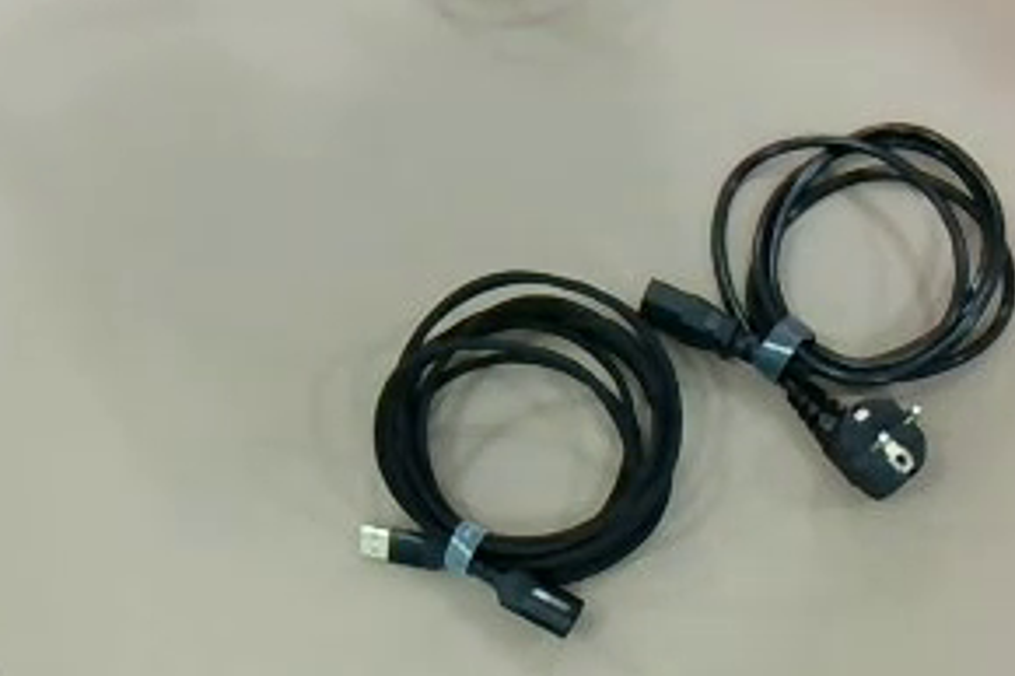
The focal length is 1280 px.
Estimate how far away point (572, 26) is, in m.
0.587
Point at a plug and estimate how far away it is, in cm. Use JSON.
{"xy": [873, 446], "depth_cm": 47.9}
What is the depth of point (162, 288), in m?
0.567
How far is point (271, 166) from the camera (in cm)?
58.0
